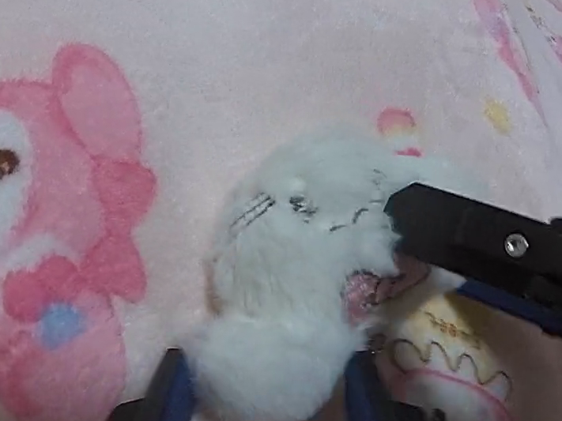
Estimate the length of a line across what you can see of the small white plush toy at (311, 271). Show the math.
Real size ≈ 5.0 cm
Edge pixels: (235, 188), (366, 330)
Size in the image = √((366 − 235)² + (330 − 188)²) = 193 px
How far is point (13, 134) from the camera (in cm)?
9.9
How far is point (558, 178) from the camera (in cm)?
22.5
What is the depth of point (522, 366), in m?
0.17
